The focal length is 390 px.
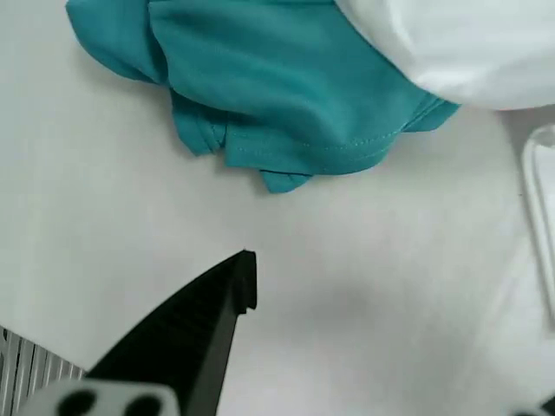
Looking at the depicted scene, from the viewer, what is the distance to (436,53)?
0.412 ft

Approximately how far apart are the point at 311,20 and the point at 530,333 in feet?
0.524

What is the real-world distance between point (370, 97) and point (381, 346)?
0.383ft

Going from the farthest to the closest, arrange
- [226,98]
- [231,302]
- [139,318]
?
1. [139,318]
2. [226,98]
3. [231,302]

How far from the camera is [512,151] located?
163mm

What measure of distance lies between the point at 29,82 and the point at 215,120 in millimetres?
121

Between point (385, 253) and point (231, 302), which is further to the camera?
point (385, 253)

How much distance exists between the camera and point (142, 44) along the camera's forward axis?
6.89 inches

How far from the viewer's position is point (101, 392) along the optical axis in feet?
0.238

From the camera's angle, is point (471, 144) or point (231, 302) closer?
point (231, 302)

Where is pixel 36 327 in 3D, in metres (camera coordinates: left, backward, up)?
(0.142, -0.243, -0.076)

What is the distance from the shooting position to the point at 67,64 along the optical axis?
0.215 meters

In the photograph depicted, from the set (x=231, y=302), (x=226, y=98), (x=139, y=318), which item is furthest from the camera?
(x=139, y=318)

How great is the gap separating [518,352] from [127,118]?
0.219 metres

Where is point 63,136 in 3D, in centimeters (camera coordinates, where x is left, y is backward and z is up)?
(11.5, -22.2, 3.7)

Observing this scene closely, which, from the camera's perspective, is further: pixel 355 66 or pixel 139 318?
pixel 139 318

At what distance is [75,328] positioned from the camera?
23.5 cm

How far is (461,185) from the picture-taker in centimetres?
17.0

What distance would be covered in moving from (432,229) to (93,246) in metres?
0.180

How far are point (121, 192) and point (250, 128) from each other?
0.285ft

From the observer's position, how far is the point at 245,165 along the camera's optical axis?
181 millimetres

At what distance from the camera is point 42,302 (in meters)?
0.239

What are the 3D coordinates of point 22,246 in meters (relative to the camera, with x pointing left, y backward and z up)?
(0.148, -0.239, -0.026)
